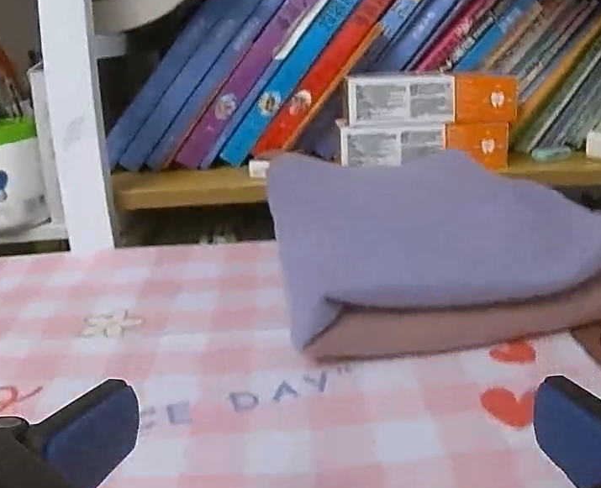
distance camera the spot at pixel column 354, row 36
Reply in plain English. About 0.539 m.
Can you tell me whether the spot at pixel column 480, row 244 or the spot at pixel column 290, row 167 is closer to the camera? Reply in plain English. The spot at pixel column 480, row 244, it seems.
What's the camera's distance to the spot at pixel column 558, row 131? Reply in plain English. Its depth is about 0.563 m.
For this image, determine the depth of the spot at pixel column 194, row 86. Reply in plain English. It's roughly 0.549 m from the lens.
